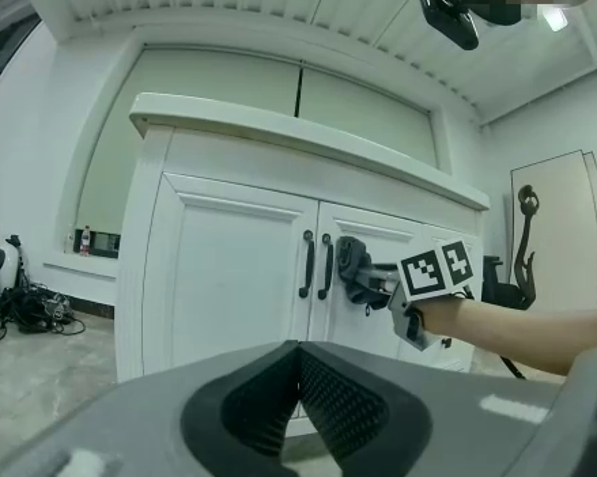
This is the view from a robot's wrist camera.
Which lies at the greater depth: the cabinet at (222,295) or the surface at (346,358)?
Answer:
the cabinet at (222,295)
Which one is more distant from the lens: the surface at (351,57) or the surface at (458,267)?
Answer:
the surface at (351,57)
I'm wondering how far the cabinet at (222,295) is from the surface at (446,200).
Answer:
62.0 cm
